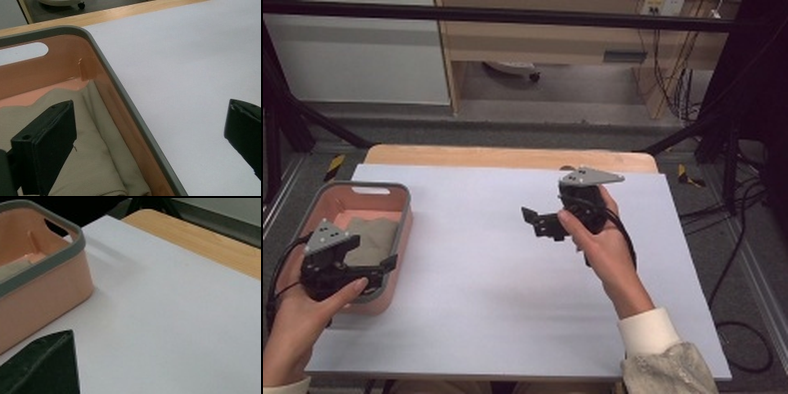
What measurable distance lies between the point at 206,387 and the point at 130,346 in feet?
0.338

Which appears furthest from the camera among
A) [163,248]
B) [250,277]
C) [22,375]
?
[163,248]

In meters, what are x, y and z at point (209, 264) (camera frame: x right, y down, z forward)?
(0.118, -0.047, 0.440)

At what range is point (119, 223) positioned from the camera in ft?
1.912

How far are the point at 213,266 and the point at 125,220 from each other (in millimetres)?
260

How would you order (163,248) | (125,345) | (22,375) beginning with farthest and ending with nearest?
(163,248) → (125,345) → (22,375)

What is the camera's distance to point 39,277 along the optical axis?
1.170 ft

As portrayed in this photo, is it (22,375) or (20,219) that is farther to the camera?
(20,219)

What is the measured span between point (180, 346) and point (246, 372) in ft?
0.261

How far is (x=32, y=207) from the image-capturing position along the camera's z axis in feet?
1.575

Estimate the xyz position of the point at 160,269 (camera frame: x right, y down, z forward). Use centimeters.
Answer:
(4.7, -4.0, 45.4)

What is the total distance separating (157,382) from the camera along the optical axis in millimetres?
305

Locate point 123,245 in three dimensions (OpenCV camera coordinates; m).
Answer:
(-0.009, -0.084, 0.522)

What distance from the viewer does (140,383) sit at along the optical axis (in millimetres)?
309

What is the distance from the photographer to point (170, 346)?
0.338 metres

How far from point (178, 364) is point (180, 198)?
5.289 ft

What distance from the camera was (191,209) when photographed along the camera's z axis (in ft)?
5.746

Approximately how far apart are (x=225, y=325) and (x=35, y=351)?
29.6cm

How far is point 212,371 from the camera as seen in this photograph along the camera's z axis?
301mm

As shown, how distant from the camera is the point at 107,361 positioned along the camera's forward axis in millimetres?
341

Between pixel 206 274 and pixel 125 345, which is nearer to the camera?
pixel 125 345

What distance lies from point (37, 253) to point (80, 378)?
27.5 cm

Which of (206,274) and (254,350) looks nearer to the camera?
(254,350)
